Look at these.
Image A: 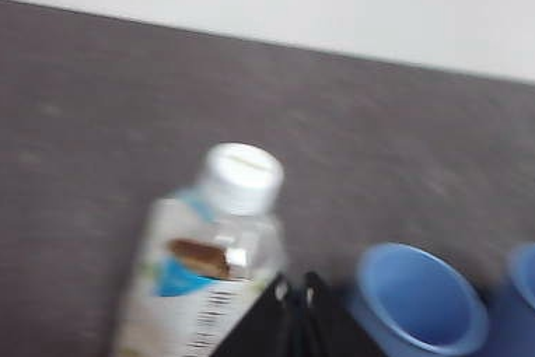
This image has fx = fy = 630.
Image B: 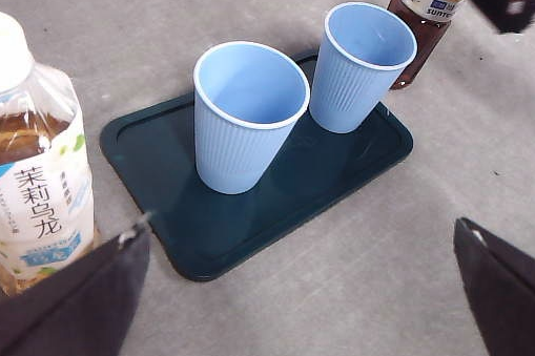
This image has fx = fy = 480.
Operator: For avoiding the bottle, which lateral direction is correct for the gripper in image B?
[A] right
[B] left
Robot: [B]
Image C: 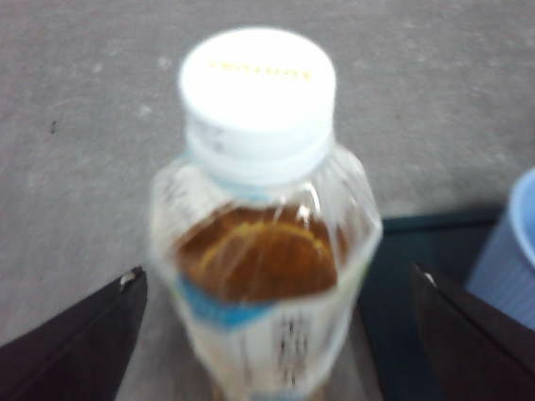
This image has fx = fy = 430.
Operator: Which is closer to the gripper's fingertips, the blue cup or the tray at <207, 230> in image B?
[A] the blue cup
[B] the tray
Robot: [B]
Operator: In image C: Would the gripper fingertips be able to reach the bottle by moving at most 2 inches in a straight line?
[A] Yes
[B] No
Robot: [A]
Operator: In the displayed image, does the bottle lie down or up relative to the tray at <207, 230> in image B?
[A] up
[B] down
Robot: [A]
